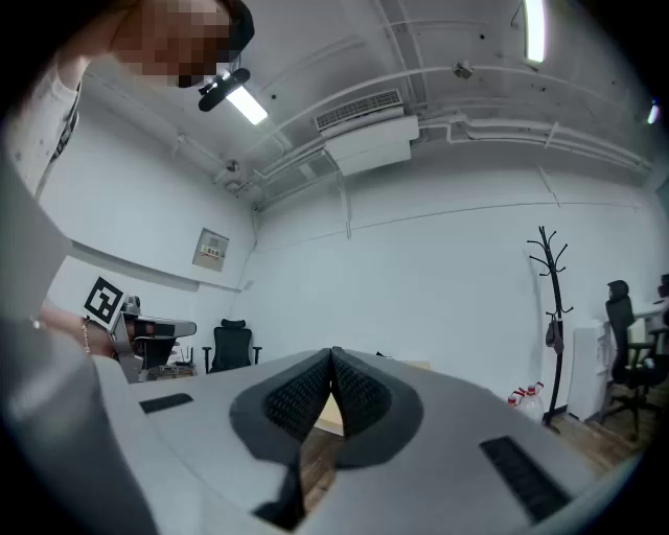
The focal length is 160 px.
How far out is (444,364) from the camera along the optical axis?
40.23 inches

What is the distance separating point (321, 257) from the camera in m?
1.84

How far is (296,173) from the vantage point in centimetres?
218.5

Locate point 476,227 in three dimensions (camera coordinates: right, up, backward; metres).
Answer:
(1.339, 0.395, -1.175)

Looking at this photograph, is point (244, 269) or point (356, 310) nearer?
point (356, 310)

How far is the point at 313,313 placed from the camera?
168.1 cm

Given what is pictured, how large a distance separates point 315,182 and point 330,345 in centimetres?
212.1

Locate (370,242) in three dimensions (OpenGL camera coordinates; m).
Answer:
(0.374, 0.271, -1.617)

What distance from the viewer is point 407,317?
1.27m

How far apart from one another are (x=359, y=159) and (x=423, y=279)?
1.46 meters

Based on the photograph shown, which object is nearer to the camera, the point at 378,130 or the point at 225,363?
the point at 378,130

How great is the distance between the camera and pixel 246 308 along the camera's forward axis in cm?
219.8

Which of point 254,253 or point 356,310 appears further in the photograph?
point 254,253

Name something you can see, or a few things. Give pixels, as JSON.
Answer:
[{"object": "black coat stand", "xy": [556, 300]}]

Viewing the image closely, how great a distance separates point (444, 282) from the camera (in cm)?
120.6

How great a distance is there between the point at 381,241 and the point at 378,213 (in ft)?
1.19

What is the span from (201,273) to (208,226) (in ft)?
2.20

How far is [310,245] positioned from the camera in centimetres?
196.2
